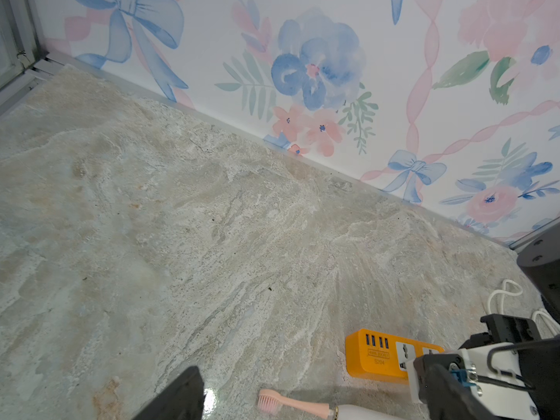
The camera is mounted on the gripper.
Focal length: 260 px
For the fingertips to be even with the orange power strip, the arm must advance 16.8 centimeters.
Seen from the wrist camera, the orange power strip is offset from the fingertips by 7.8 centimeters right.
